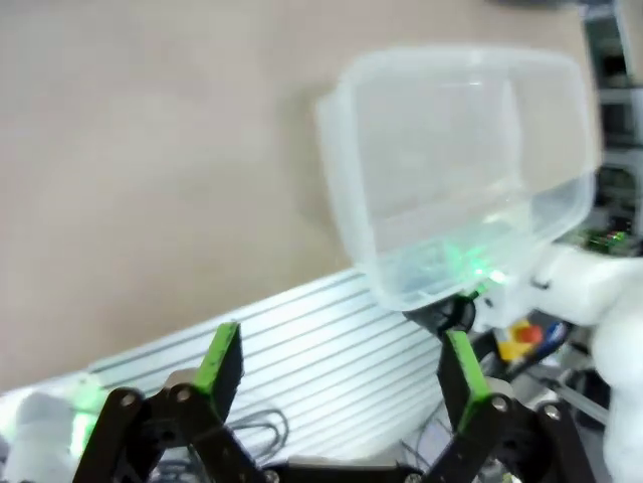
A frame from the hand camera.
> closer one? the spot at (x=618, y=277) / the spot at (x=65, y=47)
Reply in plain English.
the spot at (x=65, y=47)
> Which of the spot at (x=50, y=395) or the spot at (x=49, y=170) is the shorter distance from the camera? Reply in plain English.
Looks like the spot at (x=49, y=170).
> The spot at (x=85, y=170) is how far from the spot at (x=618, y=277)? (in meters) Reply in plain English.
Somewhere around 0.634 m.
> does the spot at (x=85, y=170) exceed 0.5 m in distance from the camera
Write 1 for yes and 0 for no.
0
